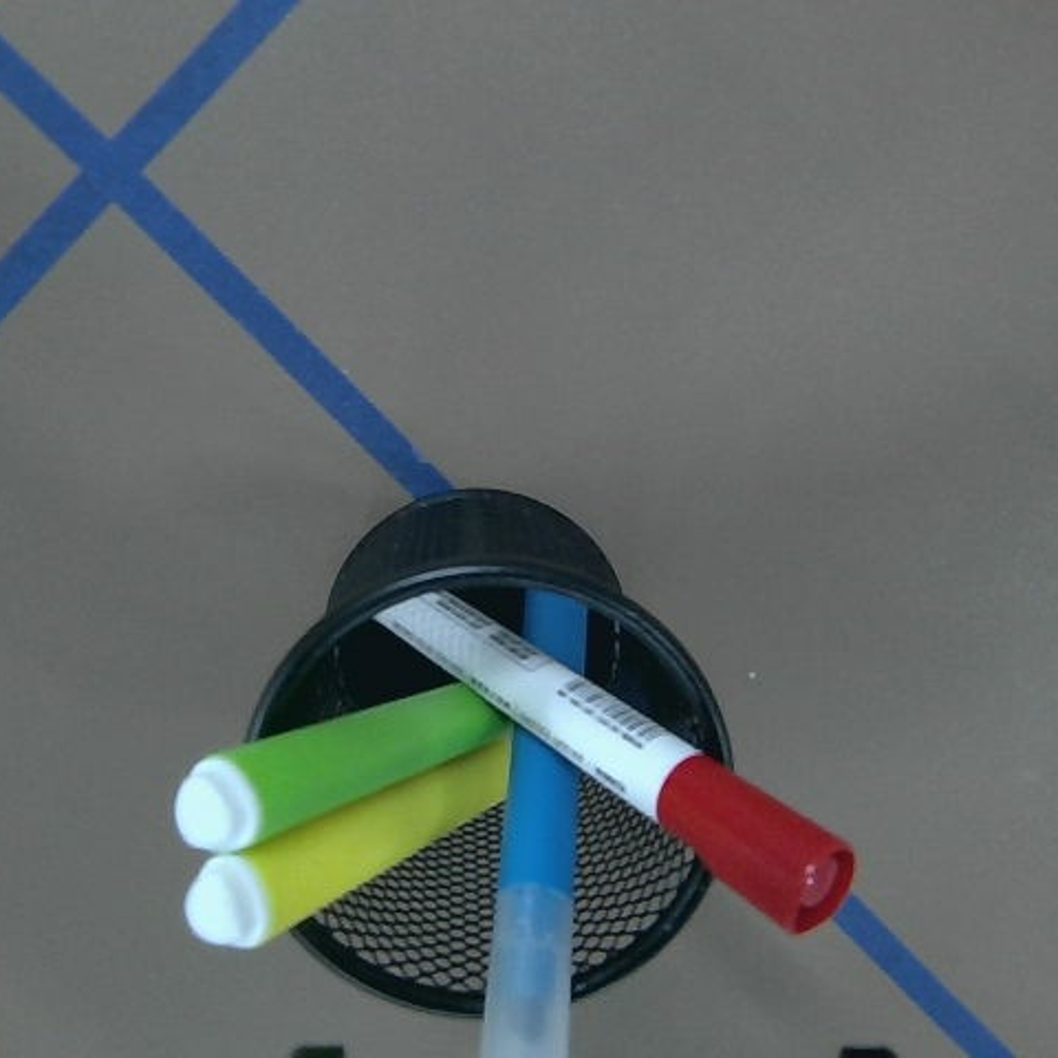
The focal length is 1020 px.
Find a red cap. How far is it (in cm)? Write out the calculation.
Position in the image: (768, 849)
Opposite edges: (727, 882), (779, 803)
Apparent size = √((779 - 727)² + (882 - 803)²) = 95 px
Physical size ≈ 1.5 cm
Depth = focal length × physical size / apparent size = 1020 × 1.5 / 95 = 16.1 cm
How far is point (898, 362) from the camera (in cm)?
26.6
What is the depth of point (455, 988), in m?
0.188
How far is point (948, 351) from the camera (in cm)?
26.6
